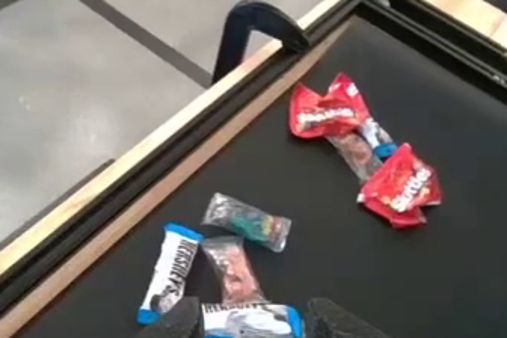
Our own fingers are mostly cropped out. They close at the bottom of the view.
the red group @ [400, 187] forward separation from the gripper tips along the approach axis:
36.6 cm.
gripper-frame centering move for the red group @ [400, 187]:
Right by 17.0 cm, down by 6.0 cm.
